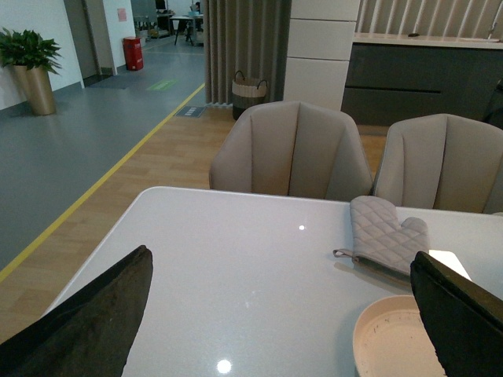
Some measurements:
Prompt: how far to strafe and how far to raise or lower to aim at the plate near (x=391, y=343)
(in cm)
Response: 19.3 centimeters to the right / 34.0 centimeters down

Prompt: How far ahead of your fingertips is the plate near (x=391, y=343), counting only the way the gripper faces? (in cm)
Response: approximately 19.9 centimeters

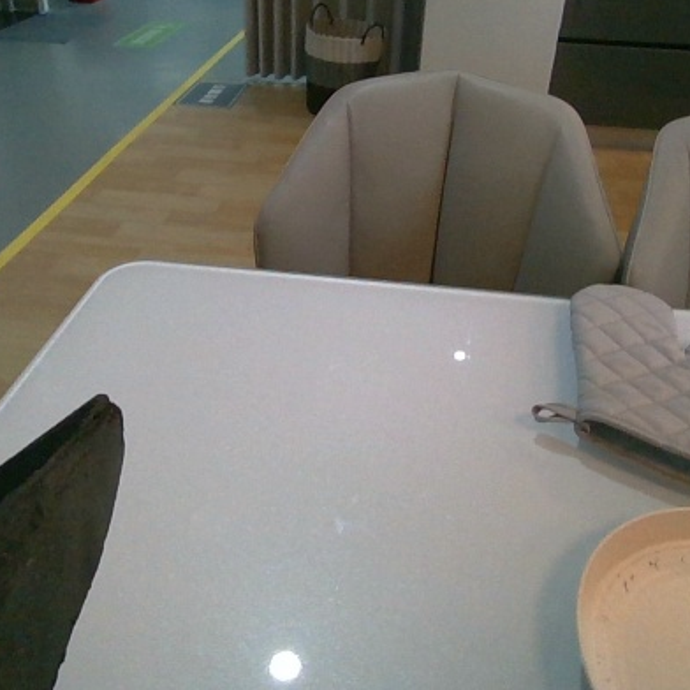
Prompt: how far to strafe and how far to raise or lower to aim at the plate near (x=664, y=618)
(in cm)
Response: 19.5 centimeters to the right / 34.1 centimeters down

Prompt: How far ahead of your fingertips is the plate near (x=664, y=618), counting only the way the gripper faces? (in cm)
Response: approximately 19.7 centimeters

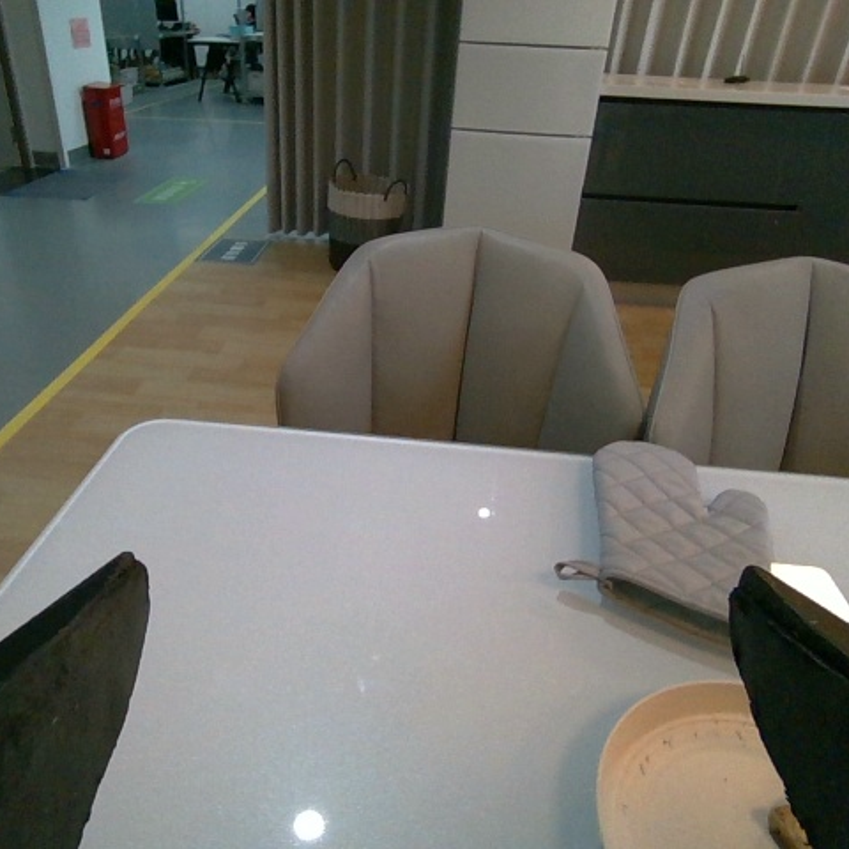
Prompt: how far to strafe and how far to raise or lower to aim at the plate near (x=687, y=773)
(in cm)
Response: 19.2 centimeters to the right / 33.9 centimeters down

Prompt: How far ahead of your fingertips is the plate near (x=687, y=773), counting only the way the gripper faces? (in cm)
Response: approximately 19.9 centimeters

